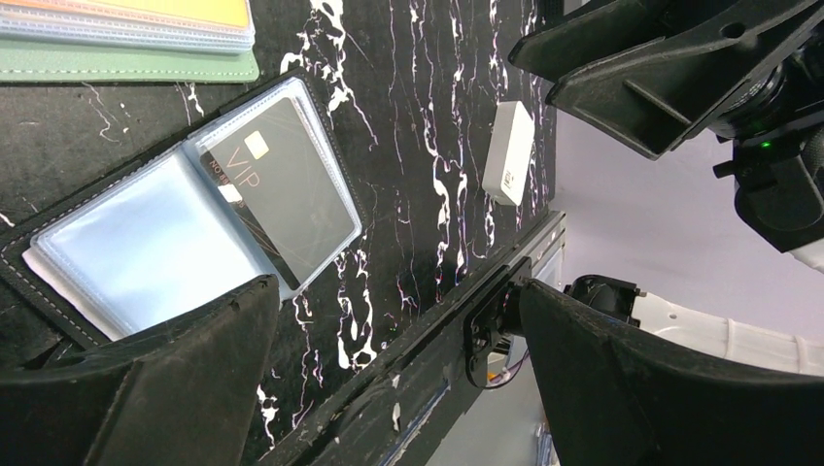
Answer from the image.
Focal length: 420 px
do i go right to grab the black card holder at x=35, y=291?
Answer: No
